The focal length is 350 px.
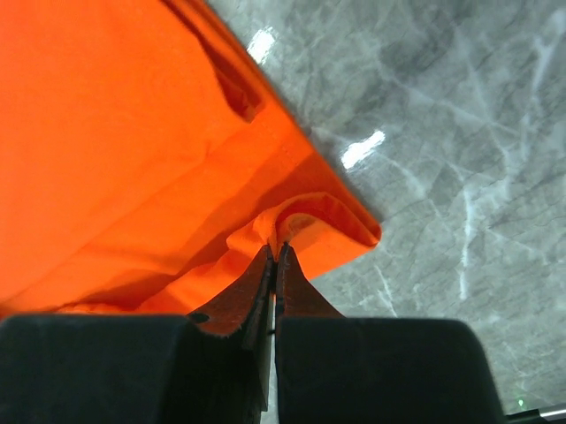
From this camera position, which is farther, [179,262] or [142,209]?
[179,262]

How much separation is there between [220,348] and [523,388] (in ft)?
0.983

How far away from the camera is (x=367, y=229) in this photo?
0.183 m

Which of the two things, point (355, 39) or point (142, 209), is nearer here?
point (355, 39)

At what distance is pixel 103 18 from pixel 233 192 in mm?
98

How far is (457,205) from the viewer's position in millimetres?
171

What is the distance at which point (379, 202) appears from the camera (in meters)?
0.179

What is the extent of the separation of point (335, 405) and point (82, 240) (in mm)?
262

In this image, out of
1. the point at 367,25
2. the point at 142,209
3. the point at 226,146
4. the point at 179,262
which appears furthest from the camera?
the point at 179,262

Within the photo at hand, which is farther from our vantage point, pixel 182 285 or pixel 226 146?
pixel 182 285

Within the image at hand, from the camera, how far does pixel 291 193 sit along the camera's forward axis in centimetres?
18.5

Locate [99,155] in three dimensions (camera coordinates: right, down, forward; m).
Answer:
(-0.108, -0.031, 0.195)

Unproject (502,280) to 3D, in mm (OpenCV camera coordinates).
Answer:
(120, 40, 194)

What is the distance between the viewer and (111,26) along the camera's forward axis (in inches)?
5.78

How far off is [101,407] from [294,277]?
7.7cm

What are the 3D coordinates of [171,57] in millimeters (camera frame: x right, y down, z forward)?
(-51, -66, 148)

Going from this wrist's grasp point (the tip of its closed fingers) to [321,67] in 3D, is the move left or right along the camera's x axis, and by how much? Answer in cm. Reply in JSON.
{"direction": "right", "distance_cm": 1.8}

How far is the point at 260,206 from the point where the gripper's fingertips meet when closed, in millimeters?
51

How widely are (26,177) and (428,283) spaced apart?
259 mm

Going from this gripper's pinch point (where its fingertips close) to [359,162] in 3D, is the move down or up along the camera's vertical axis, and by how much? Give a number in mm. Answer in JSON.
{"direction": "up", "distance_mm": 42}

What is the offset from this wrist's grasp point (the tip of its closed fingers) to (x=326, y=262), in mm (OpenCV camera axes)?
(26, 12, 52)

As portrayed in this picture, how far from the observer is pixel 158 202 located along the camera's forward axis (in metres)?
0.209

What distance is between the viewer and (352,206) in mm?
181

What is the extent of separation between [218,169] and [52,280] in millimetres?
209

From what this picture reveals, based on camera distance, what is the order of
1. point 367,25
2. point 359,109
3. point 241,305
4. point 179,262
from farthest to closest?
point 179,262 → point 359,109 → point 367,25 → point 241,305

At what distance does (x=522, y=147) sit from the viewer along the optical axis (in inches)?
5.79

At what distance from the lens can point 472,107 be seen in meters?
0.141
